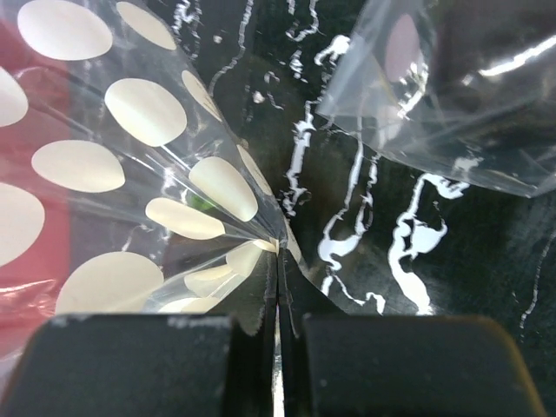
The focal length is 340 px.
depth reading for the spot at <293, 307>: 84 mm
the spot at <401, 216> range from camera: 176 mm
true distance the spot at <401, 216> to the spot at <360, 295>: 51 mm
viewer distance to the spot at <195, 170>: 142 mm
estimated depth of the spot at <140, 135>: 143 mm
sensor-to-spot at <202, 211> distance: 139 mm
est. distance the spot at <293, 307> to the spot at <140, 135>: 102 mm
